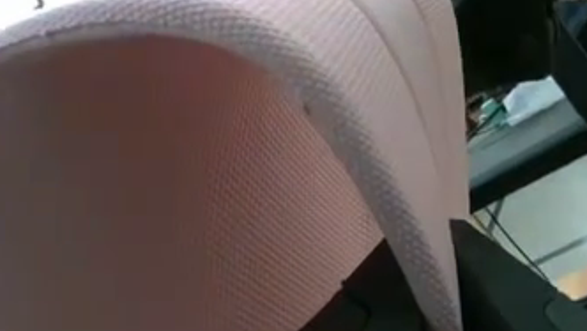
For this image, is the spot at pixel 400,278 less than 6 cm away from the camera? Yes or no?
no

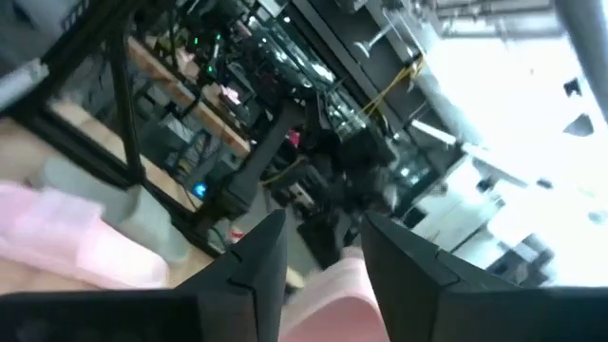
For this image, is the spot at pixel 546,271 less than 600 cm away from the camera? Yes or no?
yes

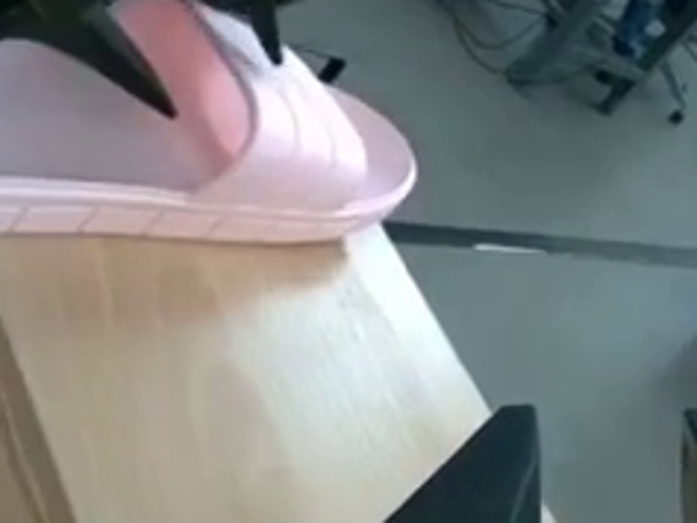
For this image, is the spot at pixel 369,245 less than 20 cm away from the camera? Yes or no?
no

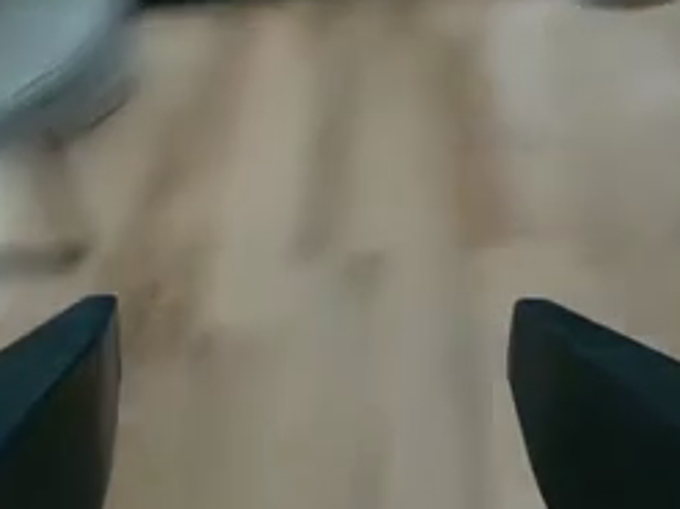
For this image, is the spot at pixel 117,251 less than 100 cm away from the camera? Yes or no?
yes

